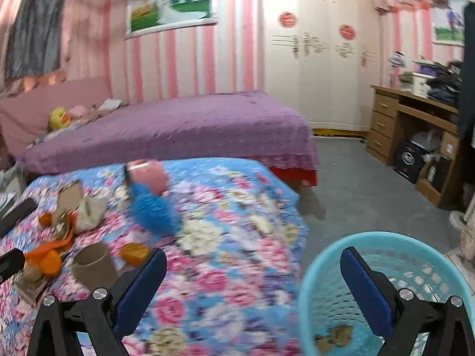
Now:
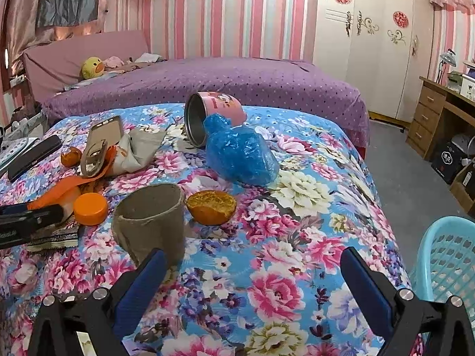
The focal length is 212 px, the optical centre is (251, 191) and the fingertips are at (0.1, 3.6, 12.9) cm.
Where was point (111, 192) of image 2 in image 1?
[76, 246]
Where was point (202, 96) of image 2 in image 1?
[130, 167]
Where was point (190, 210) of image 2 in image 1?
[123, 257]
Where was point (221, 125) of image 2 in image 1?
[140, 192]
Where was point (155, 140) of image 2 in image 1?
[102, 204]
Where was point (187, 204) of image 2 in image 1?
[120, 253]
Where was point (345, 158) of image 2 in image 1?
[252, 197]
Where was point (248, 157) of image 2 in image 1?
[155, 216]
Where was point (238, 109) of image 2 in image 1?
[157, 173]
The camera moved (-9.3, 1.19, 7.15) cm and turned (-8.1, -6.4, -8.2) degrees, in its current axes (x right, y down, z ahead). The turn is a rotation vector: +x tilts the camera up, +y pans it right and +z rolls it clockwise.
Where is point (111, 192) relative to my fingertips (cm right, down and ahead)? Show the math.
Same point in image 1: (76, 246)
Lens distortion: too large to triangulate
Estimated depth ≈ 20.8 cm
Right of the camera ≈ -16.3 cm
Down from the camera ≈ 0.1 cm
Offset = (right, down, depth) - fingertips = (-16.3, 0.1, 20.8) - (0.1, 3.6, 12.9) = (-16.4, -3.5, 7.9) cm
Would closing now pinch that exact spot? no
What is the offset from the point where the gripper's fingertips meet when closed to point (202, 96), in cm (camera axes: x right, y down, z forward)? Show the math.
Same point in image 1: (130, 167)
Lens distortion: too large to triangulate
Estimated depth ≈ 24.9 cm
Right of the camera ≈ -6.2 cm
Down from the camera ≈ -12.2 cm
Offset = (right, down, depth) - fingertips = (-6.2, -12.2, 24.9) - (0.1, 3.6, 12.9) = (-6.3, -15.8, 12.0) cm
Would closing now pinch that exact spot? no
